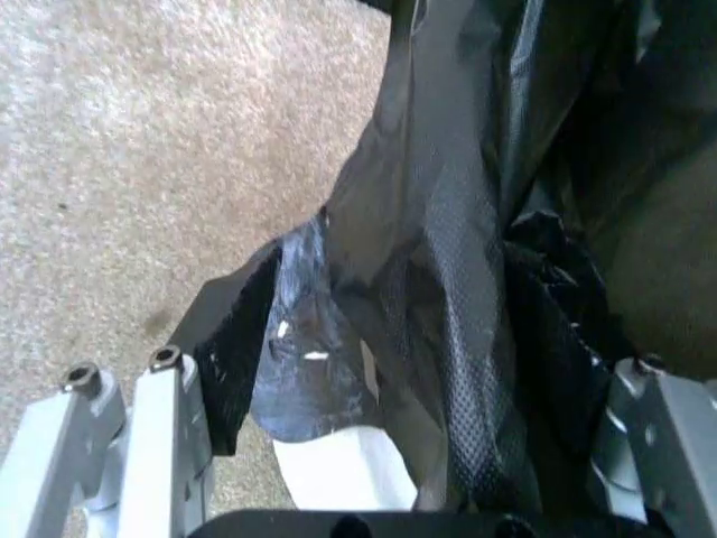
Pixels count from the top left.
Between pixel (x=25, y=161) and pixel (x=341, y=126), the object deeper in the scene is pixel (x=341, y=126).
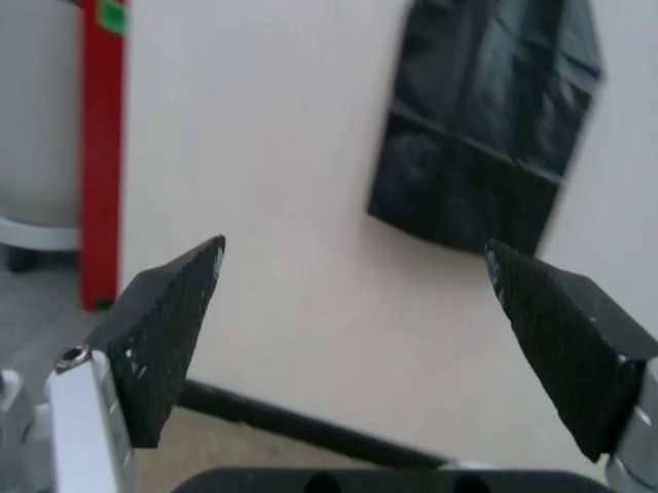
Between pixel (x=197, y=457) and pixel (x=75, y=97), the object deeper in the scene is pixel (x=75, y=97).
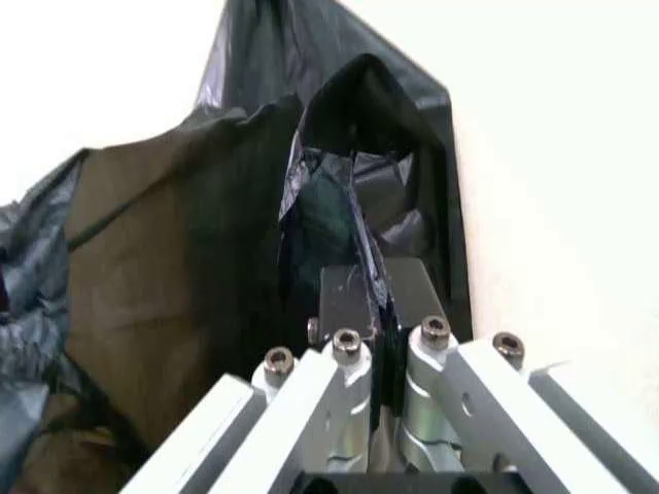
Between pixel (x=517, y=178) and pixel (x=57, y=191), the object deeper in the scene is pixel (x=517, y=178).
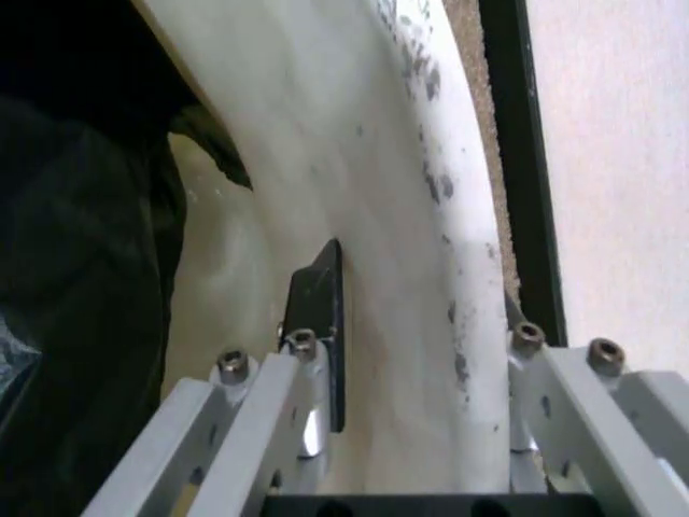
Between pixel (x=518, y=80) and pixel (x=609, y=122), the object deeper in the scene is pixel (x=518, y=80).
